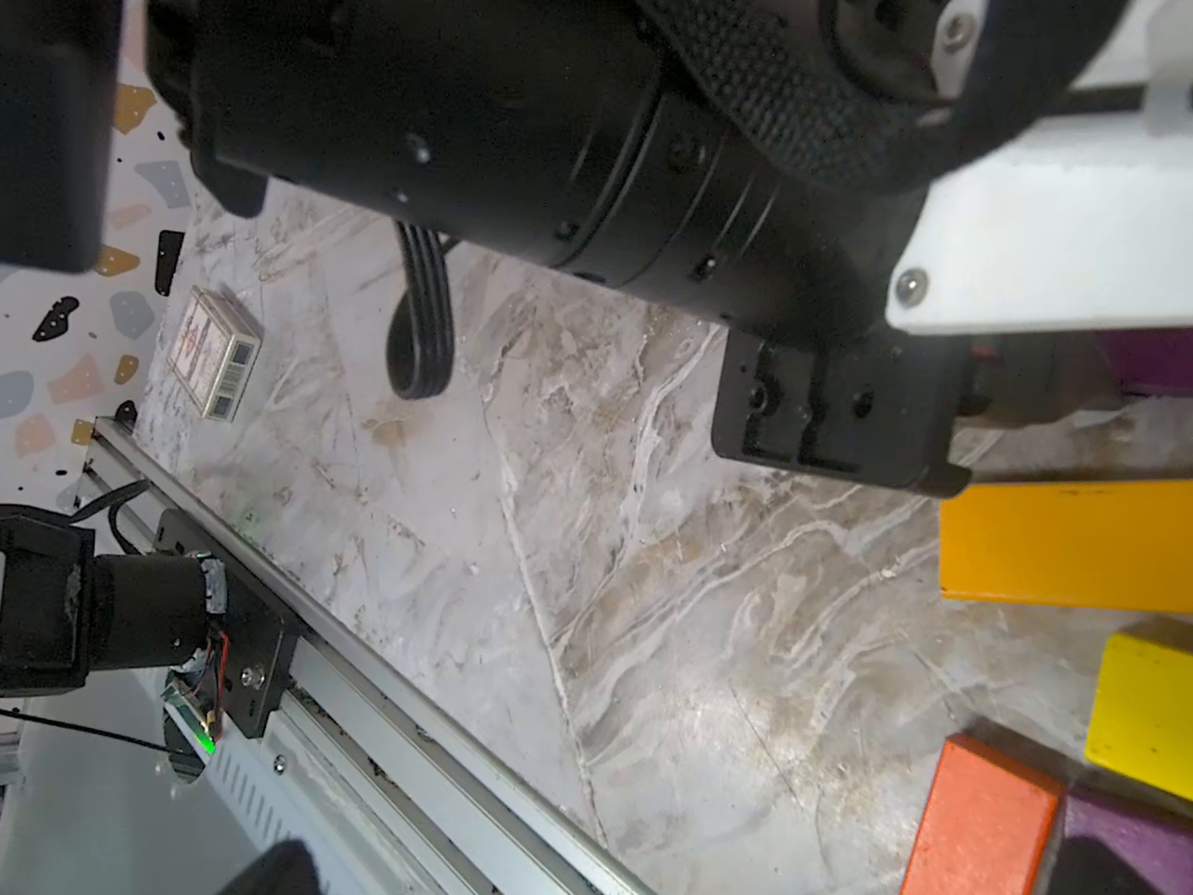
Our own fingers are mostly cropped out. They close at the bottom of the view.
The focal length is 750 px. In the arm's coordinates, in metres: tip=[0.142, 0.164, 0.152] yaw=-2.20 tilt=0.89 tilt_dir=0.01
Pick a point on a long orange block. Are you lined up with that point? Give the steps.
Long orange block: pixel (988, 802)
Where the gripper would land if it went straight down: (991, 747)
Error right in the image ≈ -0.001 m
Error up in the image ≈ -0.012 m
Image right, in the arm's axes = (cos(yaw), sin(yaw)) = (cos(-2.20), sin(-2.20)) = (-0.589, -0.808)
Image up, in the arm's axes = (-sin(yaw), cos(yaw)) = (0.808, -0.589)
Move = error right · image right + error up · image up = -0.001 · (-0.589, -0.808) + (-0.012) · (0.808, -0.589) = (-0.009, 0.008) m
Goal = tip + move = (0.142, 0.164) + (-0.009, 0.008) = (0.133, 0.172) m
Length of the move = √((-0.009)² + 0.008²) = 0.012 m
Lined up (within 0.02 m)? 0.012 < 0.02, so yes
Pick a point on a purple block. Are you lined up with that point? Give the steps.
Purple block: pixel (1160, 843)
Where the gripper would land if it went straight down: (991, 747)
Error right in the image ≈ 0.037 m
Error up in the image ≈ -0.017 m
Image right, in the arm's axes = (cos(yaw), sin(yaw)) = (cos(-2.20), sin(-2.20)) = (-0.589, -0.808)
Image up, in the arm's axes = (-sin(yaw), cos(yaw)) = (0.808, -0.589)
Move = error right · image right + error up · image up = 0.037 · (-0.589, -0.808) + (-0.017) · (0.808, -0.589) = (-0.036, -0.020) m
Goal = tip + move = (0.142, 0.164) + (-0.036, -0.020) = (0.106, 0.144) m
Length of the move = √((-0.036)² + (-0.020)²) = 0.041 m
Lined up (within 0.02 m)? 0.041 ≥ 0.02, so no
